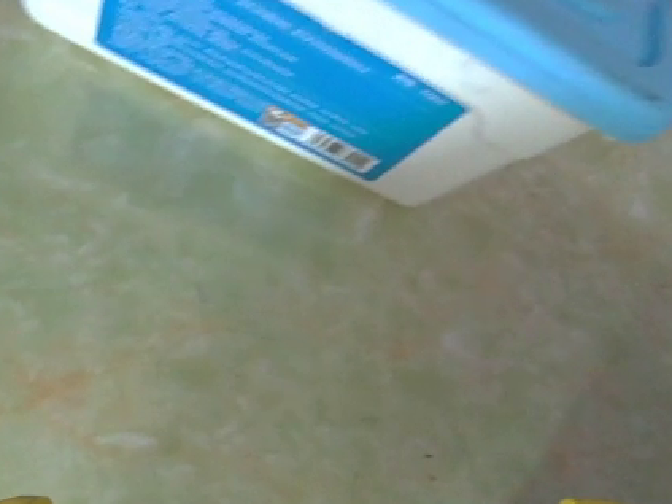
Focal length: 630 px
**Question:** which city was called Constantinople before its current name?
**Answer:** Istanbul

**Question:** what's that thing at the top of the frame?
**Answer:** It's a white plastic container with a blue lid and a blue label.

**Question:** Which object has the greater depth, the spot at (515, 274) or the light-blue lid at (424, 10)? Tell me briefly.
**Answer:** The spot at (515, 274), by depth.

**Question:** Quick one: depth of the spot at (377, 412)? Tell me briefly.
**Answer:** 375 mm from the camera.

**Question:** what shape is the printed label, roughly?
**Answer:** roughly rectangular, rounded corners

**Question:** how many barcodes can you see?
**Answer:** There is one barcode.

